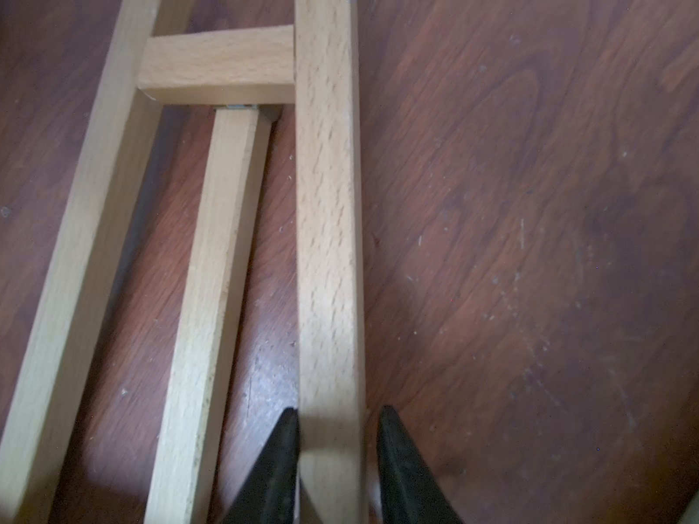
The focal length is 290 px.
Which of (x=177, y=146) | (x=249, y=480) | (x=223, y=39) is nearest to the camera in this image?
(x=249, y=480)

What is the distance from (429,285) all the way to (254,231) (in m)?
0.07

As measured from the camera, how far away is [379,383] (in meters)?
0.11

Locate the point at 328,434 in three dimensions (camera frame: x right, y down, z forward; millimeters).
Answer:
(-6, 45, 83)

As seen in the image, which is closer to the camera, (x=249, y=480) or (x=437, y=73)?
(x=249, y=480)

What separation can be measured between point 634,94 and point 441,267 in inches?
3.69

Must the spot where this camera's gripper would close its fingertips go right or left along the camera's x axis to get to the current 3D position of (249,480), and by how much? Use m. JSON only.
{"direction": "left", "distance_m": 0.020}

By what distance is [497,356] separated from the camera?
0.11m

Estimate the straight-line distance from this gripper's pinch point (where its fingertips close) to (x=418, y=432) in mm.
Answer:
32

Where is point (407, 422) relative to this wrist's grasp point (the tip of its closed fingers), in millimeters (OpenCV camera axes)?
(24, 6, 15)

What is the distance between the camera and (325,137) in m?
0.09

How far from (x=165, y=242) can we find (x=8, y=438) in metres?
0.09

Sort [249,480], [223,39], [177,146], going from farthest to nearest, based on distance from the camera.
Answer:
[177,146] > [223,39] > [249,480]

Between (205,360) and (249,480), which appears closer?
(249,480)

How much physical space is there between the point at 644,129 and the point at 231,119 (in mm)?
154

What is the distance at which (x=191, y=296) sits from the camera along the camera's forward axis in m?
0.11

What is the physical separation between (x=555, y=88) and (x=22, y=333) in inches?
9.81

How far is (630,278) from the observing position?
0.11m

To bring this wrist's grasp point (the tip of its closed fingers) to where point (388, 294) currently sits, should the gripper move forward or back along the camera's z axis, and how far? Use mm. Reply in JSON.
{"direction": "forward", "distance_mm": 19}

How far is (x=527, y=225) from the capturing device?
112mm

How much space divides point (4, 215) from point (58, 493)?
0.12 m

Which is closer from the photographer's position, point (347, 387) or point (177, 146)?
point (347, 387)

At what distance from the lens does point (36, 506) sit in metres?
0.11

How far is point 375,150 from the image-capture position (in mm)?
121

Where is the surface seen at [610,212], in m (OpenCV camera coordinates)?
(0.095, -0.017, 0.110)

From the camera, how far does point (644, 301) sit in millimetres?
106

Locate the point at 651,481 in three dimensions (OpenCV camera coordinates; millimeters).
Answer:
(99, 67, 101)
